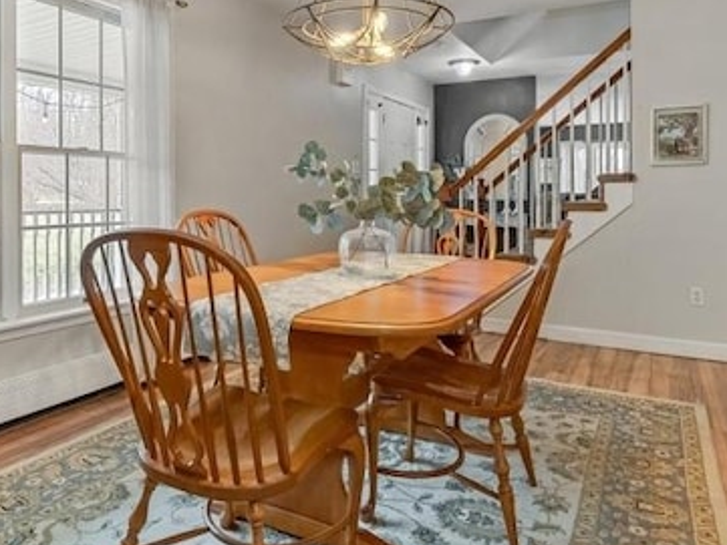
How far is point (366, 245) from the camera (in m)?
2.322
